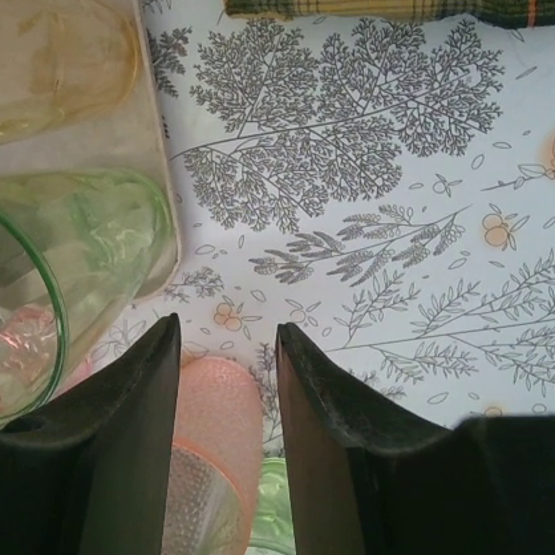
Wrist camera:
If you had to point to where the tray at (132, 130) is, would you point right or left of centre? left
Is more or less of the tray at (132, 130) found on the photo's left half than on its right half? more
